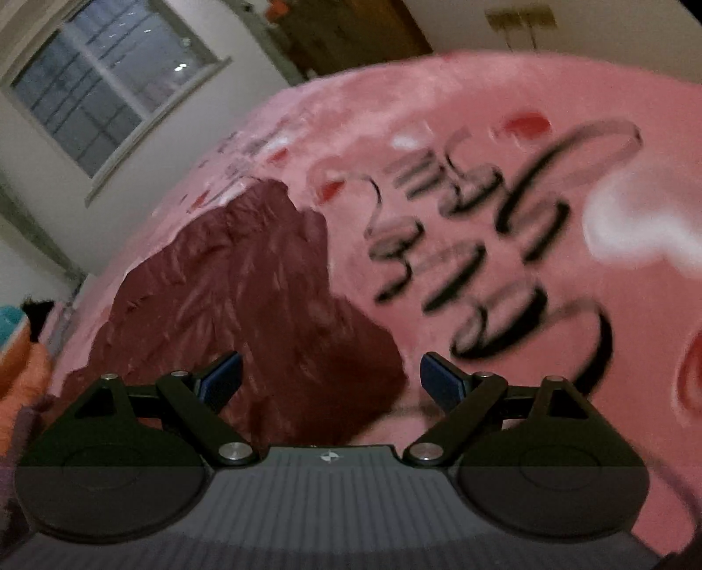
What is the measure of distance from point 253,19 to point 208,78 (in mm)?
543

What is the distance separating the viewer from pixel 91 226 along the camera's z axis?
1939 millimetres

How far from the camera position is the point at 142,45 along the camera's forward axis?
1.58m

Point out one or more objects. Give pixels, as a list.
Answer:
- maroon garment [246,298]
- plush pink blanket [505,110]

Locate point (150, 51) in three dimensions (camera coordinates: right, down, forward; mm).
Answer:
(-1504, -1798, 1633)

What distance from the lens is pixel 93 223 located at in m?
1.94

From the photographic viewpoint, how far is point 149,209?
2090 mm

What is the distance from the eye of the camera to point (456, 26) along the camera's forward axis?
3.337 ft

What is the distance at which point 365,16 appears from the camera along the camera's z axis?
1100mm

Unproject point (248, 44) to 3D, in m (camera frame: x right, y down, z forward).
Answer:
(-0.738, -1.772, 1.792)

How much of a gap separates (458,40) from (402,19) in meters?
0.29

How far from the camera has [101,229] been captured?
6.516 ft

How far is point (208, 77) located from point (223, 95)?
18.9 cm

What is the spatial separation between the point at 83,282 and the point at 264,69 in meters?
2.19

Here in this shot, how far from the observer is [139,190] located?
2.00 metres
